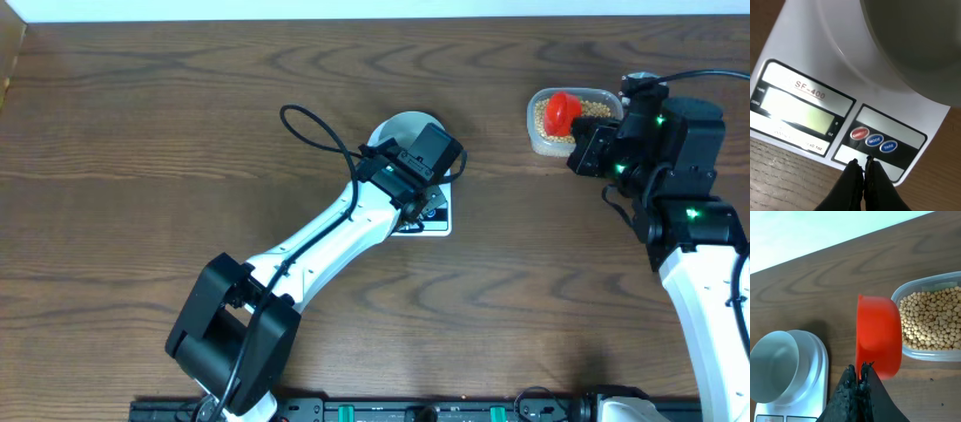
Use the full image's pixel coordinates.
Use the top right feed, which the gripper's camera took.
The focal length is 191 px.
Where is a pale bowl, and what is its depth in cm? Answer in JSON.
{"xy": [951, 53], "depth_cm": 13.7}
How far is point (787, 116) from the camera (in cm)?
14.2
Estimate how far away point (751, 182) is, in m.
0.162
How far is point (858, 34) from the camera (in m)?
0.124
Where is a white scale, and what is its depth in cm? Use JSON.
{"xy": [793, 47], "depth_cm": 12.9}
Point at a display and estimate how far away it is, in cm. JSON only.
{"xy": [796, 111], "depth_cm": 14.2}
